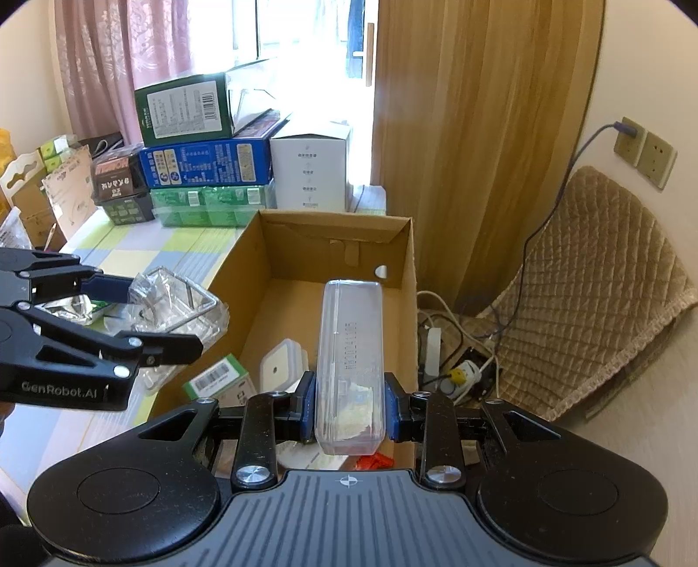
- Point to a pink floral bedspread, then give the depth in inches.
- not in this picture
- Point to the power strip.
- (432, 351)
